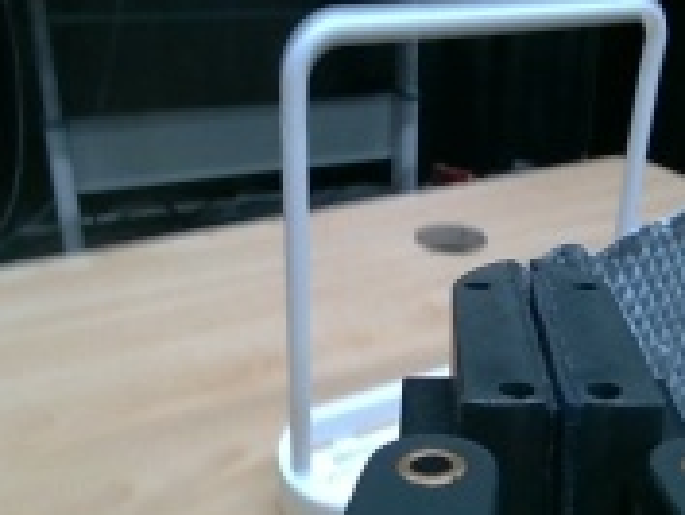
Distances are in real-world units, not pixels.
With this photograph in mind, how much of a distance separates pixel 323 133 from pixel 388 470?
1.86m

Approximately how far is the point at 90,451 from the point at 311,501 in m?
0.12

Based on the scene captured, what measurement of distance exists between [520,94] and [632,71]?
104.7cm

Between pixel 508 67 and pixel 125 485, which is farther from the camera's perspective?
pixel 508 67

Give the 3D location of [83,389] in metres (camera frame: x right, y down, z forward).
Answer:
(-0.124, 0.064, 0.420)

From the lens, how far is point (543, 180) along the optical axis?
0.69m

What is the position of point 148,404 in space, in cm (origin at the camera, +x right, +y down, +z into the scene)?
(-9.0, 7.0, 40.8)

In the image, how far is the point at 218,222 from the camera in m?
2.19

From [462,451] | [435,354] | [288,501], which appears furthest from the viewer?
[435,354]

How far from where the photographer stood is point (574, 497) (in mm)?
78

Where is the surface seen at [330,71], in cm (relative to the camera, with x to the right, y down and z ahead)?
(-2.4, -49.1, 226.9)

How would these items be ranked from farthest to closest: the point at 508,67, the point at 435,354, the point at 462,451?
the point at 508,67
the point at 435,354
the point at 462,451

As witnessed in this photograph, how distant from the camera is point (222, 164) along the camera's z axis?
6.063ft

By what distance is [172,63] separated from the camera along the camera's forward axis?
202.4cm

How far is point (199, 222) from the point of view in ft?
7.14

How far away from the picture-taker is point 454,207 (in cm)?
63.1

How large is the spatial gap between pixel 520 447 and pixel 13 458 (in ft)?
1.12

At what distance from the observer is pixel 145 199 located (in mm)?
2207

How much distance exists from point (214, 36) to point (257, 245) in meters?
1.57

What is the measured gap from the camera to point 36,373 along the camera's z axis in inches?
17.04

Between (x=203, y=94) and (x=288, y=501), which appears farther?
(x=203, y=94)

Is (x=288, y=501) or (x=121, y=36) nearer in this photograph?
(x=288, y=501)

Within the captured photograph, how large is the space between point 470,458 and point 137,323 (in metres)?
0.42
